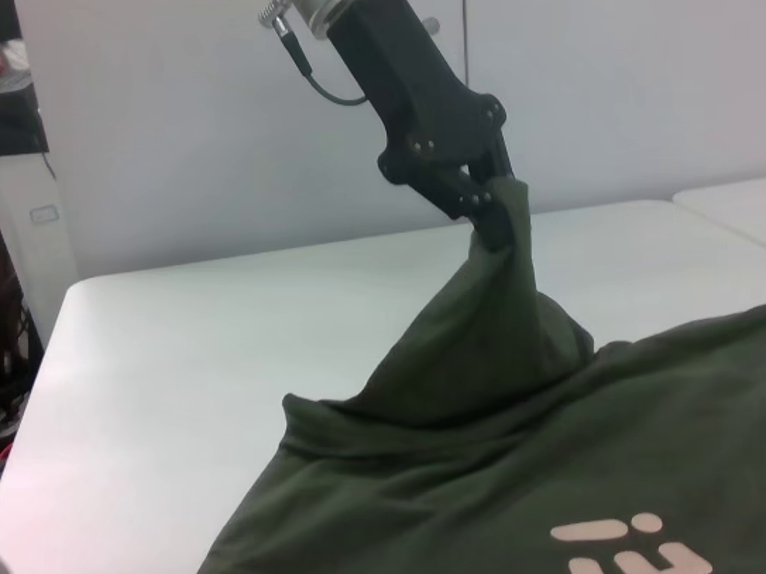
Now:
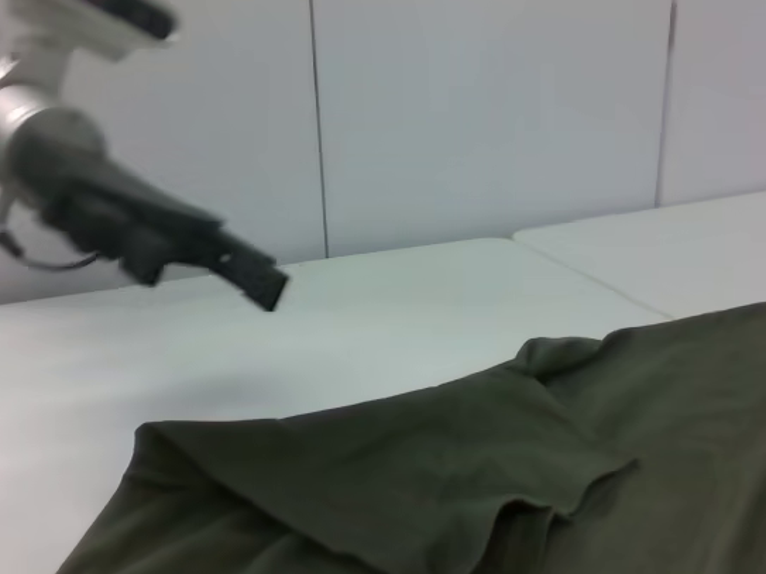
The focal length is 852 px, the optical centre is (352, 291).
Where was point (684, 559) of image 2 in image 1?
out of view
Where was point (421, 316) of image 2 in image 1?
[574, 284]
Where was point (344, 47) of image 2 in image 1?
[495, 1]
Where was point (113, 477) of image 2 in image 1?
[269, 440]
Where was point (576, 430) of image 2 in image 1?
[754, 412]
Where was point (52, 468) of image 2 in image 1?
[212, 429]
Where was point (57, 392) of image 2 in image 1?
[212, 355]
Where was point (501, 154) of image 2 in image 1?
[662, 111]
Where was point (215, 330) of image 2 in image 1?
[361, 296]
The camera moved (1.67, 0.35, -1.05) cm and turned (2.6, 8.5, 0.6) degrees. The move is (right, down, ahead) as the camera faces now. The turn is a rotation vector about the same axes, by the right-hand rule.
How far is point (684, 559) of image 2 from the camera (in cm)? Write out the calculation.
In image 1: out of view, so can't triangulate
Depth by eye: about 40.3 cm
